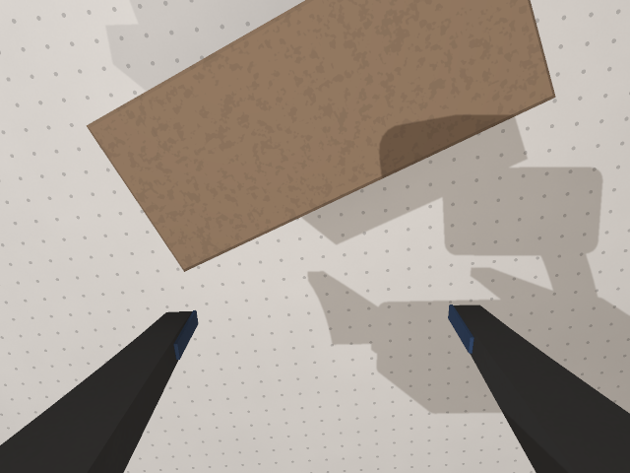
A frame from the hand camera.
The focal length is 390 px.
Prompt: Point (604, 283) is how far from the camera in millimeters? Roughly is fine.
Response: 192 millimeters

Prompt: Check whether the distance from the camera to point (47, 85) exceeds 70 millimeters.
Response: Yes

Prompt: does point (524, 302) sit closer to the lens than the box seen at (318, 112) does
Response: No

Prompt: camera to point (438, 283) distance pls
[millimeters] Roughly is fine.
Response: 193 millimeters

